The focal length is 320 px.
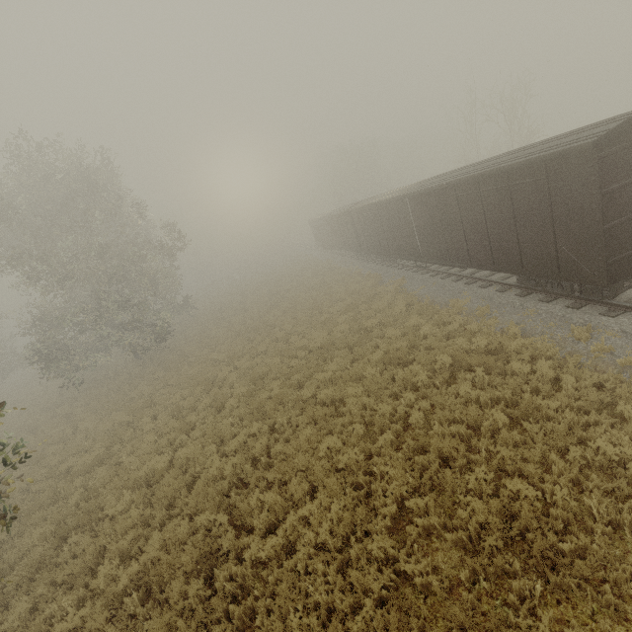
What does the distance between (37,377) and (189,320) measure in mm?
17699

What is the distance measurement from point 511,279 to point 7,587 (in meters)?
19.4

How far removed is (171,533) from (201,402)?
746 cm

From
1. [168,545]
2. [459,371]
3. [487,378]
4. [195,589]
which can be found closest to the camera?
[195,589]

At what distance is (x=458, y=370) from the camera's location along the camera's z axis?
10141mm

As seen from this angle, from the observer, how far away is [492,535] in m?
5.54

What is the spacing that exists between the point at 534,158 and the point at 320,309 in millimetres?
13555

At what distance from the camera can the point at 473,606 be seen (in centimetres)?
485

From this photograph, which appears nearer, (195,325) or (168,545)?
(168,545)

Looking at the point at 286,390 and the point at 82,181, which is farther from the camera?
the point at 82,181

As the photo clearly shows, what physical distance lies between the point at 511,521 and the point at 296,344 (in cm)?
1159

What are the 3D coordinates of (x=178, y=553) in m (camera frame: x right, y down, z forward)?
(-3.18, 5.48, 7.29)

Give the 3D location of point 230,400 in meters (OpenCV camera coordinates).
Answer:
(-3.49, 3.45, 12.92)

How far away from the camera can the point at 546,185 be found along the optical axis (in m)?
8.68

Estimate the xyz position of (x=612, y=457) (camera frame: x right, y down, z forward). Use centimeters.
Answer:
(544, 260, 579)

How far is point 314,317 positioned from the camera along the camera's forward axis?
2017 centimetres

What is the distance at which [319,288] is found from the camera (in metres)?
25.3

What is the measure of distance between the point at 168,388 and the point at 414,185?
1712cm

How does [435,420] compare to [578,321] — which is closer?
[435,420]

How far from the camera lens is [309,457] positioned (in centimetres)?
860

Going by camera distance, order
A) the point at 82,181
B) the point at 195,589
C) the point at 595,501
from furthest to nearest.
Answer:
the point at 82,181 → the point at 195,589 → the point at 595,501
